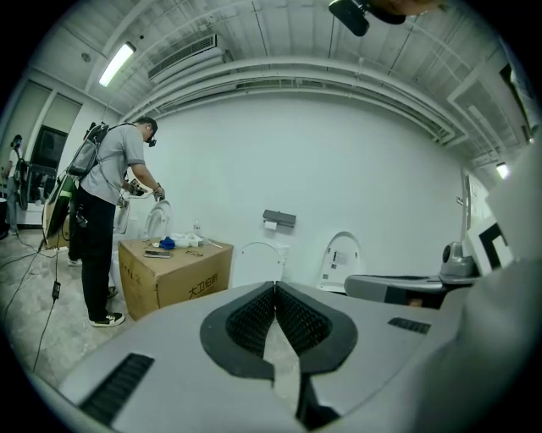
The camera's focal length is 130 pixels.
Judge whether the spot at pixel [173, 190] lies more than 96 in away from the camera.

No.

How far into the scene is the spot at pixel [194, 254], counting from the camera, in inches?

32.8

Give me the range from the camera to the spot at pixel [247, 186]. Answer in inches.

47.9

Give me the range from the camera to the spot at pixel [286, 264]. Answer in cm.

114.4

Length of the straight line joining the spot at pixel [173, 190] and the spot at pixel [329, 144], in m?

1.904

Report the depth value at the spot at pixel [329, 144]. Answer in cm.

109.3

